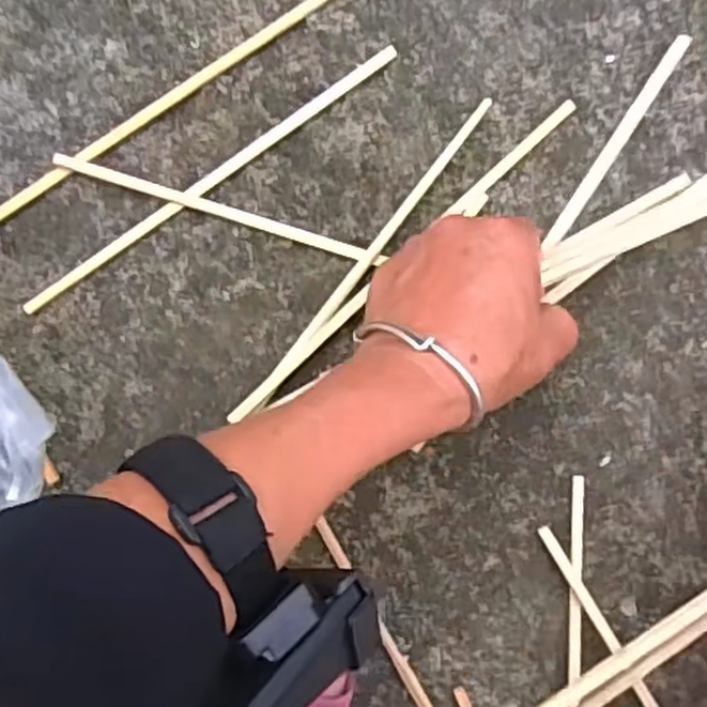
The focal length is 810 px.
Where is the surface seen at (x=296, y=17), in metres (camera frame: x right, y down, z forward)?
(-0.028, -0.167, 0.409)

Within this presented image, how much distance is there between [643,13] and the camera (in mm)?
409

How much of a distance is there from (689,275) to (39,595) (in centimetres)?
34.7

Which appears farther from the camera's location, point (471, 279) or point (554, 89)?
point (554, 89)

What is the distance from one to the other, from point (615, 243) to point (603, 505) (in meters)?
0.151

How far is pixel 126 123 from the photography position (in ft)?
1.349

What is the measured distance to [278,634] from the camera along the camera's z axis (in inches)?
10.32

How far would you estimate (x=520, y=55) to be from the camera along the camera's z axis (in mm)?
410

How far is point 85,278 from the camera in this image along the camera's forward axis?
419 mm

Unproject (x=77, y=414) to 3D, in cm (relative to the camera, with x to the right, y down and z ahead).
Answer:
(-14.8, 3.3, 42.6)

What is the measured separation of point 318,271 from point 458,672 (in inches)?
9.19

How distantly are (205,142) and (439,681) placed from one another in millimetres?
316

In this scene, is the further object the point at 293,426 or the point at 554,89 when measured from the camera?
the point at 554,89

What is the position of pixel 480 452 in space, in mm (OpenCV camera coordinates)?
(68, 53, 430)

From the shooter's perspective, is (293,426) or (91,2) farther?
(91,2)

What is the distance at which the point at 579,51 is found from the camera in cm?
41.0

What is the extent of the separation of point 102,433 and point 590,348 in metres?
0.263

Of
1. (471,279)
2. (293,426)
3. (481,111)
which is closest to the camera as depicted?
(293,426)

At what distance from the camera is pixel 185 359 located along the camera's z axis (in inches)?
16.68

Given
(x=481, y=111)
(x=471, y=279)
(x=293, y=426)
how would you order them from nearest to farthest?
(x=293, y=426), (x=471, y=279), (x=481, y=111)

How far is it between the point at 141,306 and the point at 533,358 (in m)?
0.204

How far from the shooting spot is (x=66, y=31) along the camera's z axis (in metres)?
0.409

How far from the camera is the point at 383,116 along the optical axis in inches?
16.26
